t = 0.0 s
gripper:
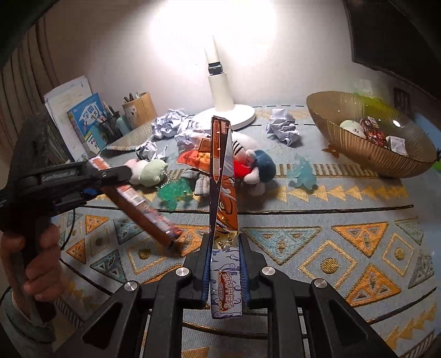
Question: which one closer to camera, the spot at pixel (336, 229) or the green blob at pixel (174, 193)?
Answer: The spot at pixel (336, 229).

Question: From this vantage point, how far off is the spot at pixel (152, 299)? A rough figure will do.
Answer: About 6 centimeters.

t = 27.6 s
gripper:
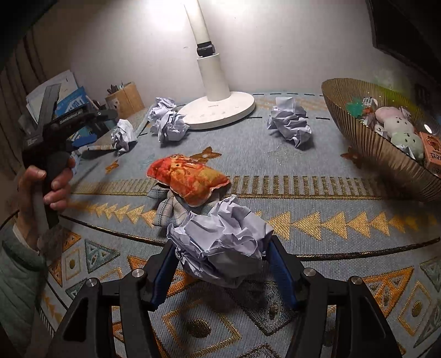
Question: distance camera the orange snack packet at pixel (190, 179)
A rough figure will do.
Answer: About 15 centimeters.

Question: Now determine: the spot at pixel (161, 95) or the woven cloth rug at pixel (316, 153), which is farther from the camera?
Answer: The spot at pixel (161, 95).

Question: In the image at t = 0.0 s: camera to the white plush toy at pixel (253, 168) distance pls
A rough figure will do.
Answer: About 19 centimeters.

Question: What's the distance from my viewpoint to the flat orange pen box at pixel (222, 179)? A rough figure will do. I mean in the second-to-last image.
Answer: About 12 centimeters.

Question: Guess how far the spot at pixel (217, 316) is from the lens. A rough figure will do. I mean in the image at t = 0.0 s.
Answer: About 8 centimeters.

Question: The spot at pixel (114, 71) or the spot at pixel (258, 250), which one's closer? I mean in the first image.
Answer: The spot at pixel (258, 250).

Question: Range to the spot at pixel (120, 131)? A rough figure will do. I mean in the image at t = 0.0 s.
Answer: About 51 centimeters.

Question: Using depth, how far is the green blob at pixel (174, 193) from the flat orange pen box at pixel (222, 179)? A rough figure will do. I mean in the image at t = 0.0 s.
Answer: About 12 centimeters.

